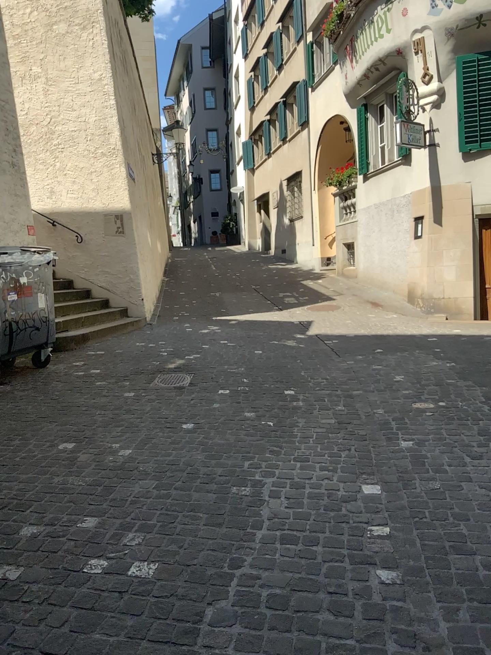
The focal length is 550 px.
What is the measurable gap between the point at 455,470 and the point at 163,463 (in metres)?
1.67

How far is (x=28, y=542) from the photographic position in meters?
2.44

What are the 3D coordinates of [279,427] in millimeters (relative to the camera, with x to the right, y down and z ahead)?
(231, 730, 3922)

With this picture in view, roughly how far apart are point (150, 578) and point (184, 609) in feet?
0.79

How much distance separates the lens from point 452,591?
2.03m

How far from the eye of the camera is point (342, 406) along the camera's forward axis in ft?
14.4

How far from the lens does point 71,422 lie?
4098 mm

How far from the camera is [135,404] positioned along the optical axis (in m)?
4.53

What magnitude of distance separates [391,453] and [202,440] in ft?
4.03

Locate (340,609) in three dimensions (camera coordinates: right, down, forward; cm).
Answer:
(34, 101, 196)

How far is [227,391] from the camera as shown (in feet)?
16.2

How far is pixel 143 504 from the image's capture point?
276 cm

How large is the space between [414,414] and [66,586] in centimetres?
277

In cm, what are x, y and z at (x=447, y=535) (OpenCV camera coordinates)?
(88, 92, 240)

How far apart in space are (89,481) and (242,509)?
93 cm

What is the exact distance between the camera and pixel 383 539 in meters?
2.38

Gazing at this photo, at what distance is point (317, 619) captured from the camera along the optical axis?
191 cm
